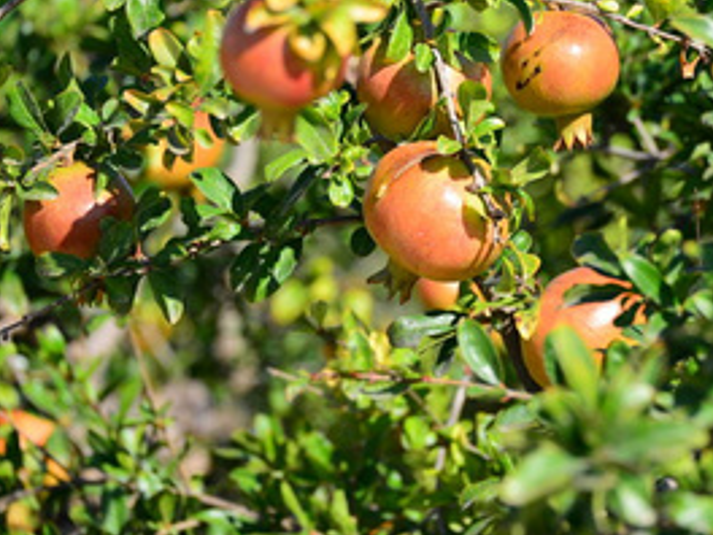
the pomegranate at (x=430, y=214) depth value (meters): 1.062
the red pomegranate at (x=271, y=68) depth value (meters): 0.917
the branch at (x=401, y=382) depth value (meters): 1.081
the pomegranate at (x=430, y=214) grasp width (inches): 3.6
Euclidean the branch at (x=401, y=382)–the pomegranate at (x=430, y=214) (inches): 4.3
